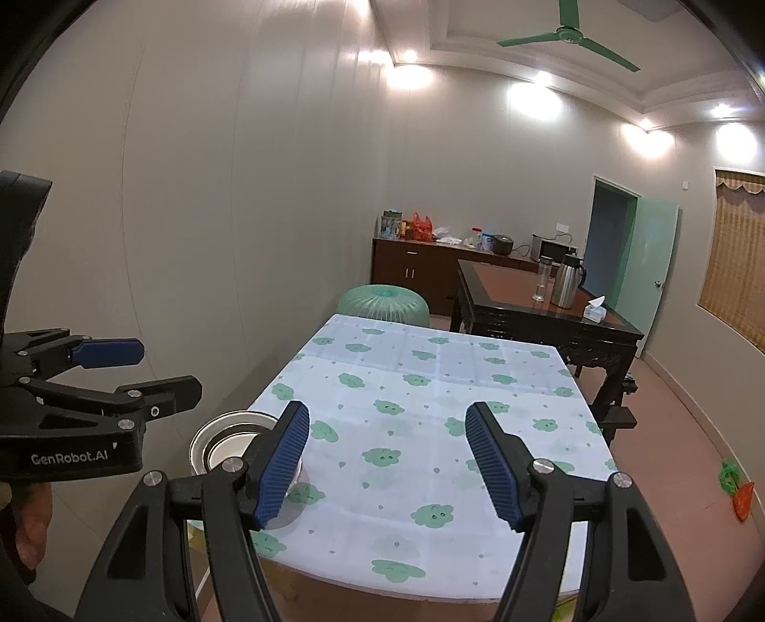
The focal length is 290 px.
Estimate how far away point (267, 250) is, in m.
1.00
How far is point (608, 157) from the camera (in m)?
2.41
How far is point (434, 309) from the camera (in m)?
3.16
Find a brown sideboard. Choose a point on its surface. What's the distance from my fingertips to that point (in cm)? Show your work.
Where the fingertips would meet: pixel (387, 410), depth ≈ 12.9 cm
Brown sideboard: pixel (420, 266), depth ≈ 300.5 cm
Ahead = object depth - fingertip depth = 300.5 - 12.9 = 287.6 cm
Right of the fingertips ≈ 37.0 cm
Down from the fingertips ≈ -68.6 cm
Straight-line distance = sqrt(ahead^2 + right^2 + down^2) = sqrt(287.6^2 + 37.0^2 + (-68.6)^2) = 298.0 cm
